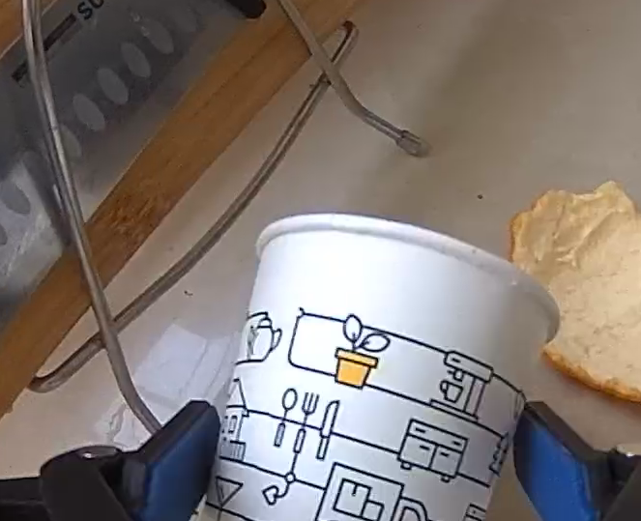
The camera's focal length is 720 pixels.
> Quick one: pixel (32, 490) nearer the lens than pixel (427, 284)? Return a boolean.
true
> Quick one: pixel (63, 314) nearer the lens than pixel (363, 248)? Return a boolean.
false
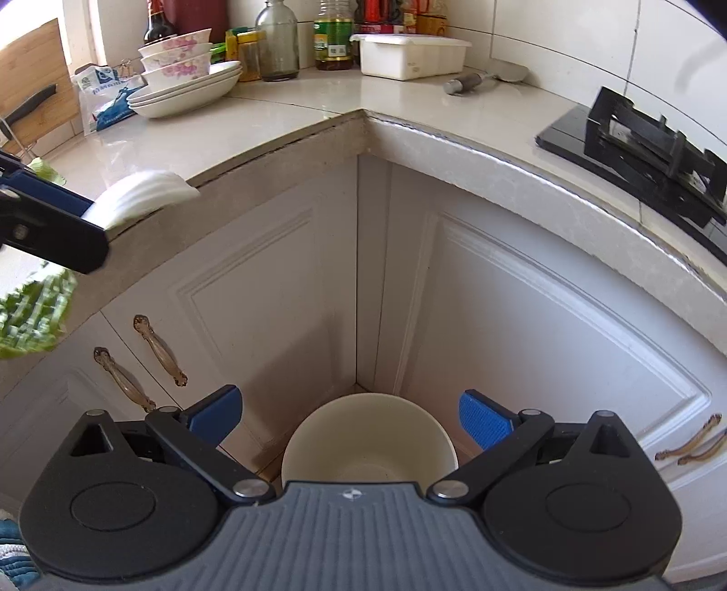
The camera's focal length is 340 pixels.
> Quick one: pixel (483, 120) nearer the lens than pixel (359, 52)? Return a boolean.
true
